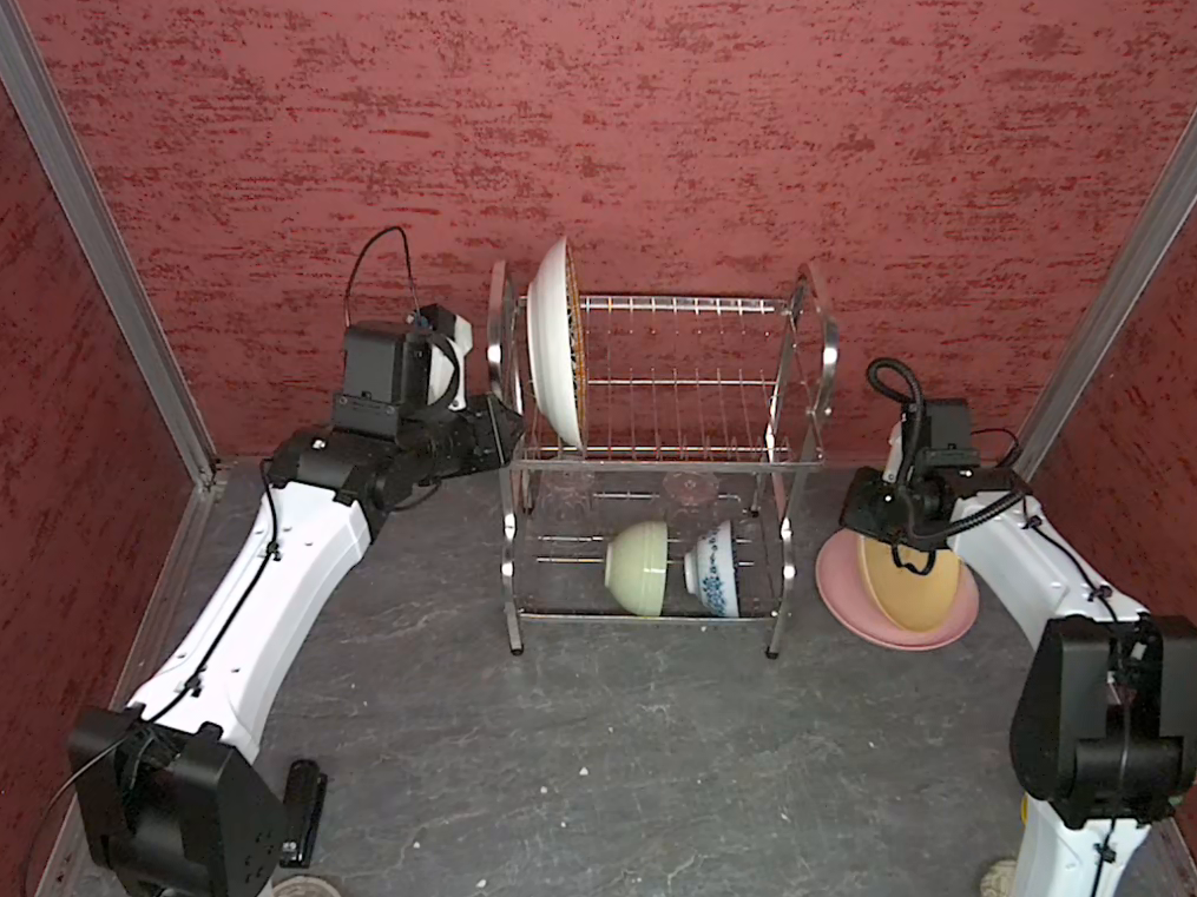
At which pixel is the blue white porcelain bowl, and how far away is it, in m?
(710, 572), 0.946 m
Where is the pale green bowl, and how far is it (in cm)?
(635, 565), 94.8 cm
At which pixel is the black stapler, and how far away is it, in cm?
(307, 783), 90.5 cm
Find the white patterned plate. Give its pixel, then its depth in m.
(550, 311), 0.749 m
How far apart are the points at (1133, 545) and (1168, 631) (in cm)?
56.8
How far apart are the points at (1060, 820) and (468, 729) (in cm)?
59.9
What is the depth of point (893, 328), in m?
1.086
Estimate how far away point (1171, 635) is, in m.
0.544
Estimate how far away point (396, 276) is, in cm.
102.5
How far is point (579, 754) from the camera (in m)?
0.953
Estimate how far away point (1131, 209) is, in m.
0.968
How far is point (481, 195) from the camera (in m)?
0.943
